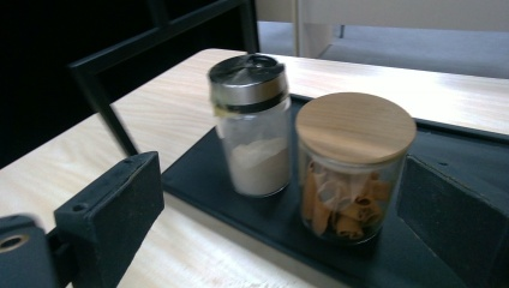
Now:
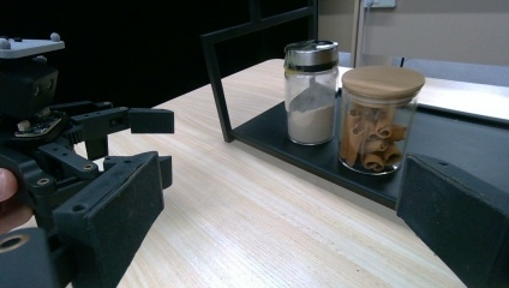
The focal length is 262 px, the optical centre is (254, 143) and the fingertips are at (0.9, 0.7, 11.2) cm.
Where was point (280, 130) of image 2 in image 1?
[220, 172]
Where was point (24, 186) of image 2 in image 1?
out of view
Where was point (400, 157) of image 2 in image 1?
[382, 216]
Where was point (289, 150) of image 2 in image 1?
[237, 215]
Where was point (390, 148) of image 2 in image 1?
[370, 210]
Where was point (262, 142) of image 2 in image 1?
[198, 197]
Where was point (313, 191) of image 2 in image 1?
[275, 278]
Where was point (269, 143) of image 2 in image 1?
[208, 201]
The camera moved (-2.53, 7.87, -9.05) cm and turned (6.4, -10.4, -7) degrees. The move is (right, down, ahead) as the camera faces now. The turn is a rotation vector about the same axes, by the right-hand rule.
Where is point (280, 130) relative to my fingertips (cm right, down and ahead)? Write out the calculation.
In image 1: (220, 172)
Lens distortion: small
Without the rotation = (220, 172) rotated by (-6.4, 10.4, 7) degrees = (262, 200)
Parallax in y = 200 - 130 = 70 px
Pixels from centre = 200 - 143 = 57 px
Depth = (focal length · move down - pixels from centre · move ahead) / parallax = (262 · 7.87 - 57 · (-9.05)) / 70 = (2061.94 - (-515.85)) / 70 = 2577.79 / 70 = 36.8 cm
Right of the camera = (x - centre x) · depth / focal length = (280 - 254) · 36.8 / 262 = 3.7 cm
Down from the camera = (y - centre y) · depth / focal length = (130 - 143) · 36.8 / 262 = -1.8 cm
From the fingertips = (right, down, depth) - fingertips = (3.7, -1.8, 36.8) - (0.9, 0.7, 11.2) = (2.8, -2.5, 25.6) cm
Between the fingers? no
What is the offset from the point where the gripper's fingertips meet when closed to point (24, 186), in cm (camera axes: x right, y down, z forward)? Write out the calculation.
In image 1: out of view, so can't triangulate
Estimated depth ≈ 17.2 cm
Right of the camera = (x - centre x) · depth / focal length = (24 - 254) · 17.2 / 262 = -15.1 cm
Down from the camera = (y - centre y) · depth / focal length = (186 - 143) · 17.2 / 262 = 2.8 cm
From the fingertips = (right, down, depth) - fingertips = (-15.1, 2.8, 17.2) - (0.9, 0.7, 11.2) = (-16.0, 2.1, 6.0) cm
Between the fingers? no
